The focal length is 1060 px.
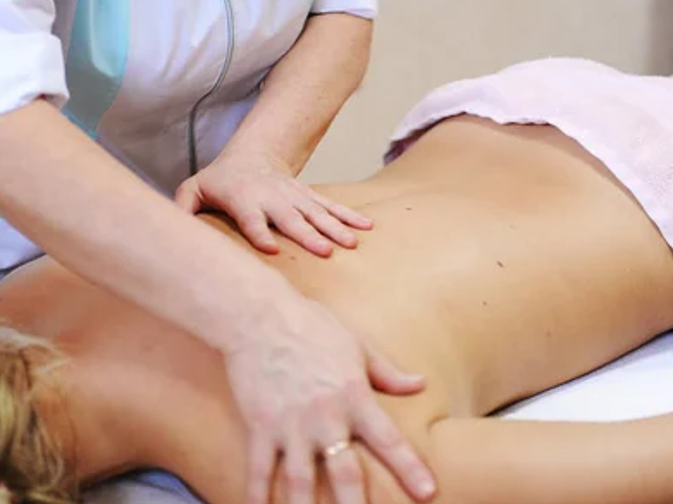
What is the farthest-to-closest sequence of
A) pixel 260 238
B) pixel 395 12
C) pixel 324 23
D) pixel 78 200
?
pixel 395 12
pixel 324 23
pixel 260 238
pixel 78 200

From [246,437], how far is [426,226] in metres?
0.35

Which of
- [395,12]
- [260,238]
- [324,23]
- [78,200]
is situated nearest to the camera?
[78,200]

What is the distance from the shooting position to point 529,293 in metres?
1.10

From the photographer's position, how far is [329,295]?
1.00m

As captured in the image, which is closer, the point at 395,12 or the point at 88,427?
the point at 88,427

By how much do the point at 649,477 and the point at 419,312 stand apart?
27 centimetres

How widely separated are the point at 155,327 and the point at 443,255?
1.00 feet

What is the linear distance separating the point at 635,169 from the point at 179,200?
0.52 meters

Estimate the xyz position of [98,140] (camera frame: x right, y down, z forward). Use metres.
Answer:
(-0.28, -0.13, 1.25)

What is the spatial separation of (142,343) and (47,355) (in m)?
0.09

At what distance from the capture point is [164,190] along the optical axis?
1379 millimetres

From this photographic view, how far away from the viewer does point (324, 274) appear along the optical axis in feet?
3.40

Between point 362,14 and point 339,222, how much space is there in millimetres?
410

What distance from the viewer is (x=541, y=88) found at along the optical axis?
1.32 meters

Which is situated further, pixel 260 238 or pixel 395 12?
pixel 395 12

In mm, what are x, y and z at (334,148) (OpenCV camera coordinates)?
(-4, -240, 2463)

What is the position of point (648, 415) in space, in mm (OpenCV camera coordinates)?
(311, 163, 1066)

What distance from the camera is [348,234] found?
109 centimetres

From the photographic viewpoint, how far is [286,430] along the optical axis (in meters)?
0.83

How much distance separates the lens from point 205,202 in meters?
1.17

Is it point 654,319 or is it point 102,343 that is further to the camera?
point 654,319

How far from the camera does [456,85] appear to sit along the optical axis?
1.39 meters
